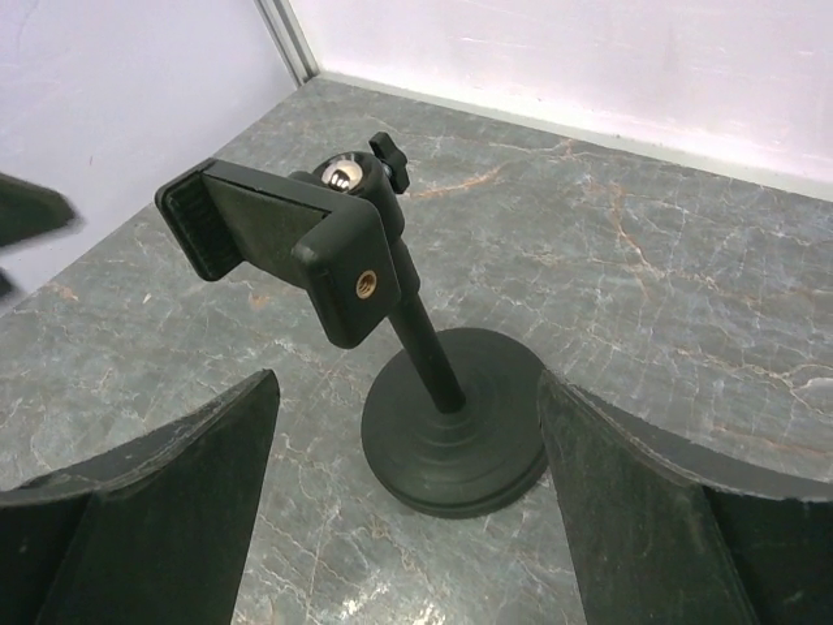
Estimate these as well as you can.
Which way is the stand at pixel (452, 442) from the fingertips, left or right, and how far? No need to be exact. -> 2 centimetres right or so.
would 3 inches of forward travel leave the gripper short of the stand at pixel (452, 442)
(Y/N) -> N
